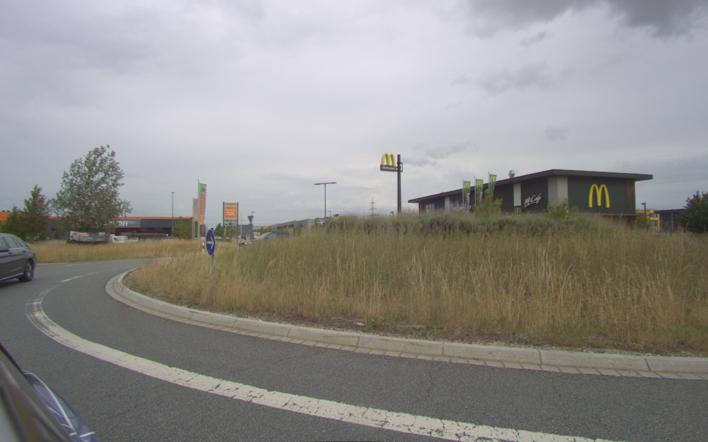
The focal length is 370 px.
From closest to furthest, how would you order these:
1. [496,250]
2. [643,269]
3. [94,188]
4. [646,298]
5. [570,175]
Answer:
1. [646,298]
2. [643,269]
3. [496,250]
4. [94,188]
5. [570,175]

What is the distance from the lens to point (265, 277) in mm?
9256

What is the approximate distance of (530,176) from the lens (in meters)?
48.4

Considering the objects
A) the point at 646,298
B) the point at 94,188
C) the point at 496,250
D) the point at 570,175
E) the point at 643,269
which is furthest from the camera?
the point at 570,175

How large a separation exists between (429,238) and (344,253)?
9.40ft

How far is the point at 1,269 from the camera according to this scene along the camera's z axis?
9.65m

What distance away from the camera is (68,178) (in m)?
37.1

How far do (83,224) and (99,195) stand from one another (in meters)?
5.22

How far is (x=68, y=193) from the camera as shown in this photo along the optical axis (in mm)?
36048

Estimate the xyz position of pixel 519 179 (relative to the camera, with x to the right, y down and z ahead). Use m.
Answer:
(23.33, -5.31, 50.36)

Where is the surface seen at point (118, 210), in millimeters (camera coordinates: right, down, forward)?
(-25357, -956, 40538)

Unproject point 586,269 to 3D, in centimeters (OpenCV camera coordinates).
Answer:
(485, 98, 750)

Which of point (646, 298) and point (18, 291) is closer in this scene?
point (646, 298)

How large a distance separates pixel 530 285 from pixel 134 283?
9076mm

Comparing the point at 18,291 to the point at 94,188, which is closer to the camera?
the point at 18,291

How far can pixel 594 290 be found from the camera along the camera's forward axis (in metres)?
6.11

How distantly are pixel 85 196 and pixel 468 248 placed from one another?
40.1m

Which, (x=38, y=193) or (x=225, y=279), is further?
(x=38, y=193)

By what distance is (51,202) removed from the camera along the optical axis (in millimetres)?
36615

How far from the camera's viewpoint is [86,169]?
38221 millimetres

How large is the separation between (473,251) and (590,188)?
48.0 m

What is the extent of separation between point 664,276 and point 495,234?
14.1 ft

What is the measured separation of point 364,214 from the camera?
48.1 feet
